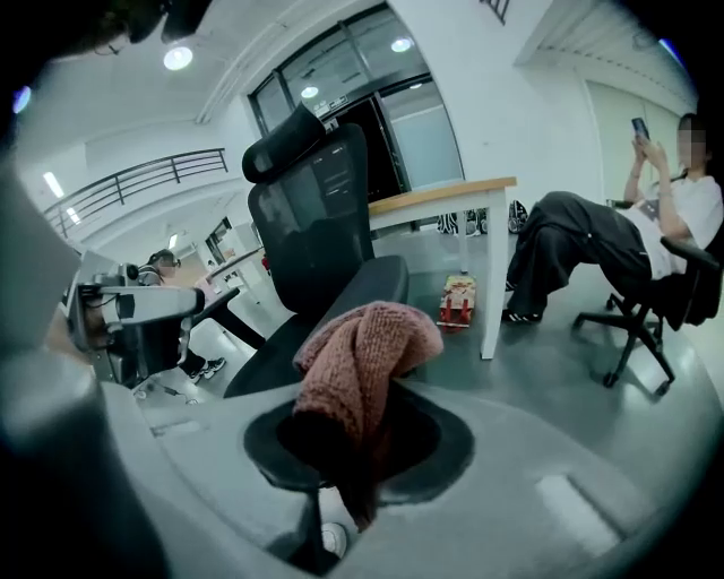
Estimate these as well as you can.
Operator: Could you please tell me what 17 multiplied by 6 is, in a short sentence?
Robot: 17 multiplied by 6 is 102.
Operator: Estimate the distance between the camera and the red box near [459, 300].
Robot: approximately 0.900m
Operator: Of the white table near [453, 199] and the spot at [468, 302], which lies nearer to the camera?
Robot: the white table near [453, 199]
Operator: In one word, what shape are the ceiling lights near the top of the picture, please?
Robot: Round
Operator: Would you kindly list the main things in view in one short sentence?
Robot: There are office chairs, a knitted cloth, a table, people, a phone, a railing and ceiling lights.
Operator: Need the farther of the chair near [317, 215] and the spot at [276, 227] from the camera.
Robot: the spot at [276, 227]
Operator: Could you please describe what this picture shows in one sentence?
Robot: A wide-angle view of a bright indoor workspace shows a reddish knitted cloth in front of a black office chair, with a seated person holding up a phone on the right.
Operator: distance from the spot at [455, 385] to the white table near [453, 199]?
Robot: approximately 0.708m
